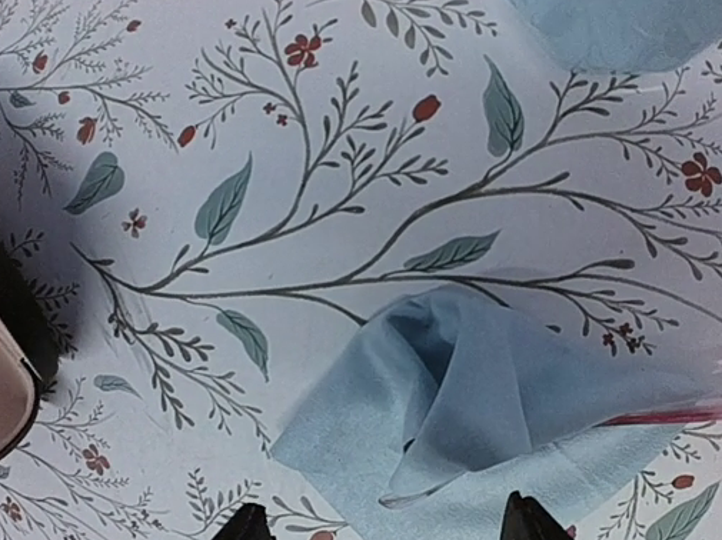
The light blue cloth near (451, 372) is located 1.9 inches from the end effector's fingertips.
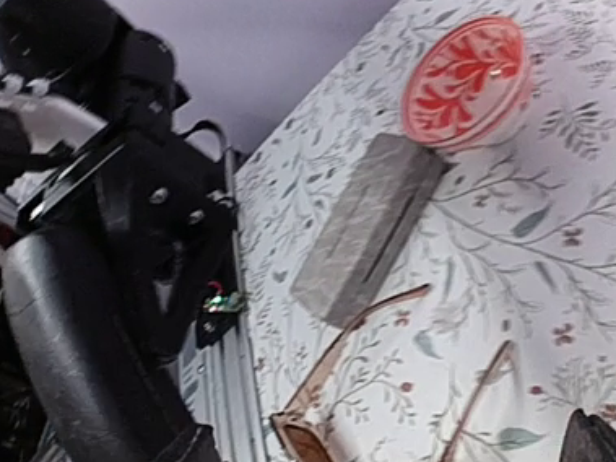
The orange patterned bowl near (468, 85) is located 14.9 inches from the end effector's fingertips.
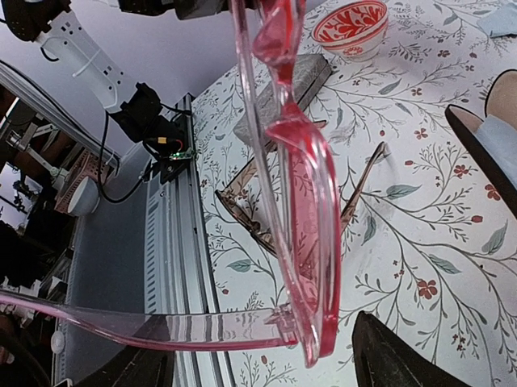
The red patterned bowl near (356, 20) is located 16.7 inches from the end effector's fingertips.
